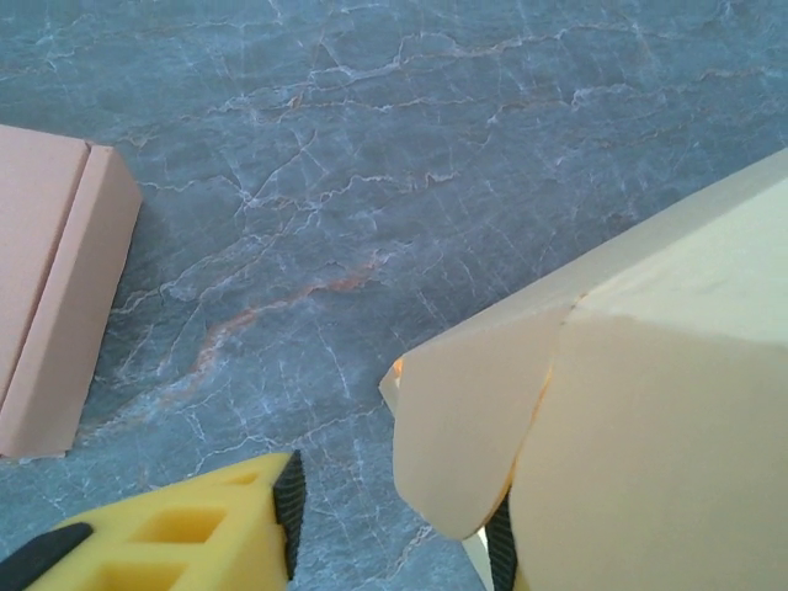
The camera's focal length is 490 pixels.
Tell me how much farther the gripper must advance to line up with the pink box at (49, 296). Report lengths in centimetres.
~6.0cm.
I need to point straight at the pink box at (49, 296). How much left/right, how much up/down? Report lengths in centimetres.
10.4cm to the left / 0.9cm up.
